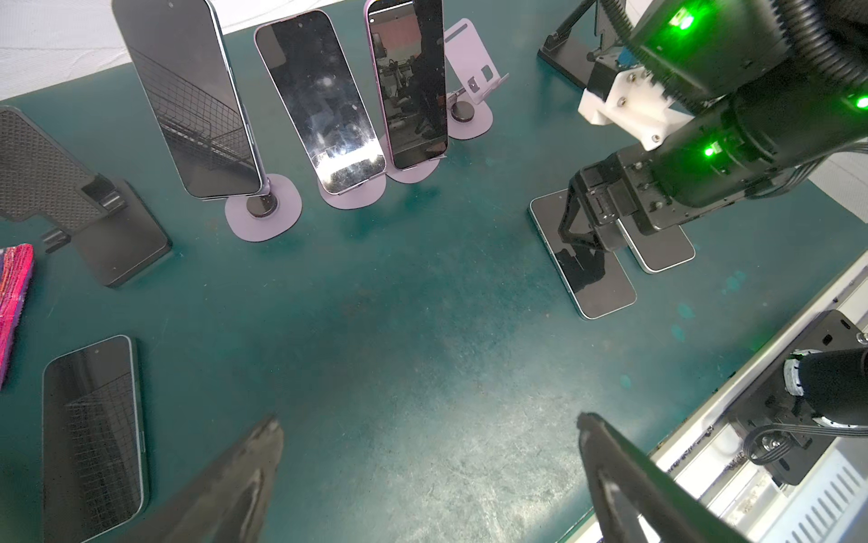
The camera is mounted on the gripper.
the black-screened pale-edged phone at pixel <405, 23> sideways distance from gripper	1.5 centimeters to the left
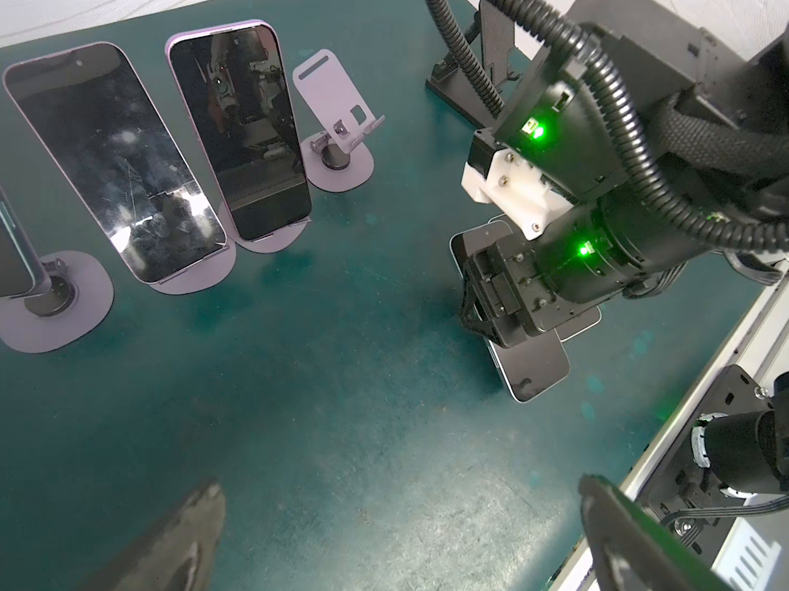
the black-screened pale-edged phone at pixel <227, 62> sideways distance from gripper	10.8 centimeters to the left
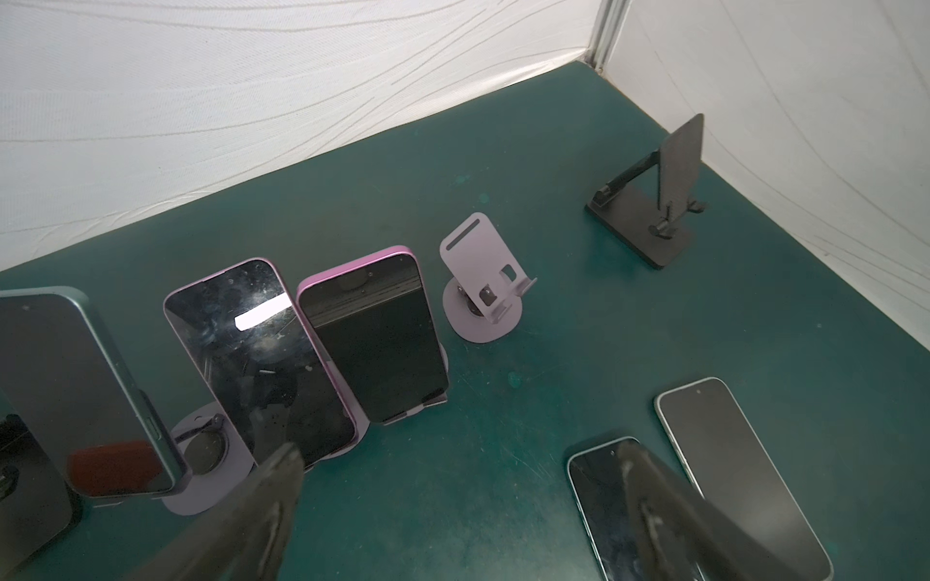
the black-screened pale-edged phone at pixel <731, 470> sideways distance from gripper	23.5 centimeters to the right
